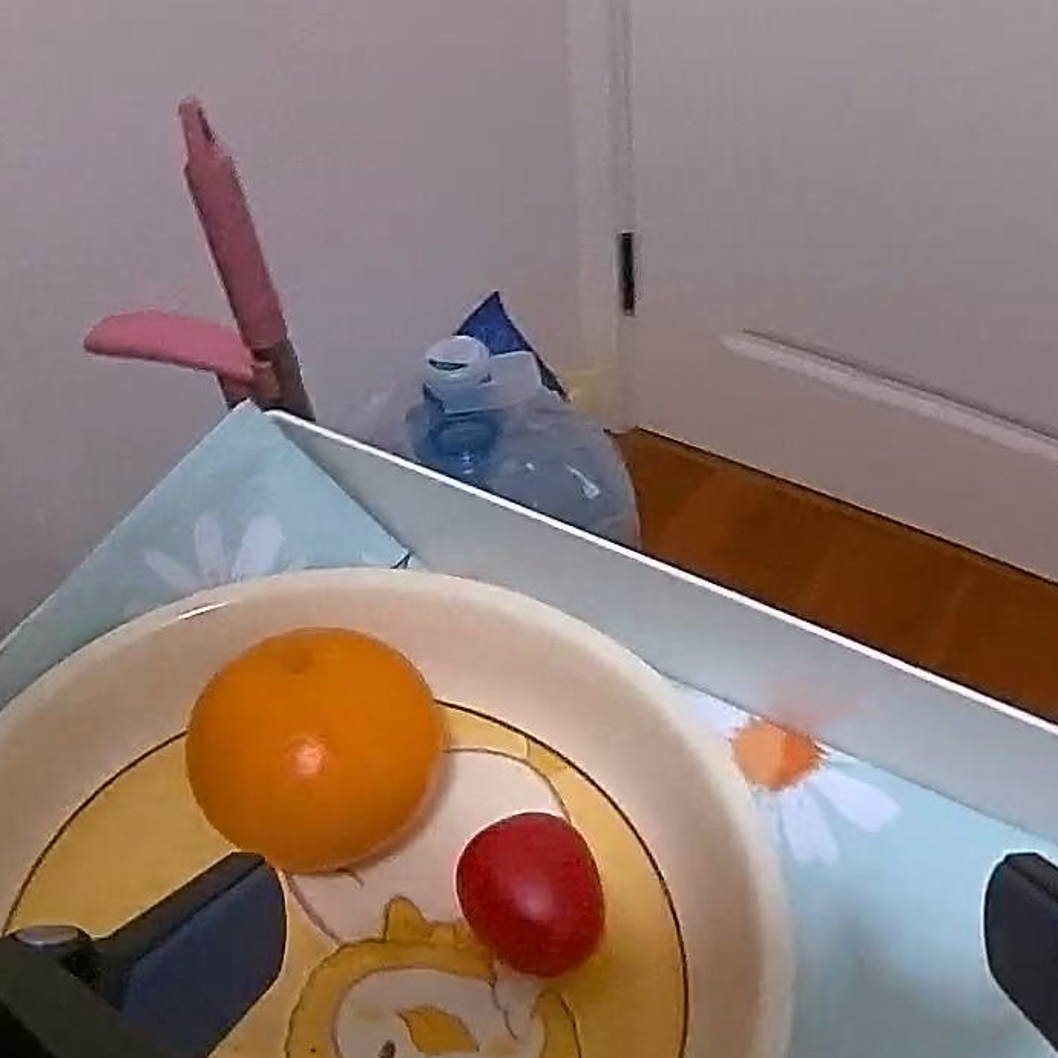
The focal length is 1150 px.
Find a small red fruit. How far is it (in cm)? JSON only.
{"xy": [531, 893], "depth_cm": 22.8}
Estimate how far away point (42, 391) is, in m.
0.755
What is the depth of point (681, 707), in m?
0.252
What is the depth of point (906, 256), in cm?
114.5
